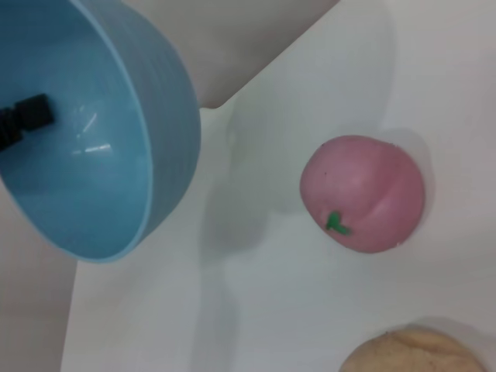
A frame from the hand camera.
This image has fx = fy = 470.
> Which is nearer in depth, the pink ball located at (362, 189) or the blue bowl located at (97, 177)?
That's the pink ball.
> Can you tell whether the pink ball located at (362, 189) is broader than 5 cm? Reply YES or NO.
YES
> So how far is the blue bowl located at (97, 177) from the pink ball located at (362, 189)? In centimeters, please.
Looks like 18.8 cm.
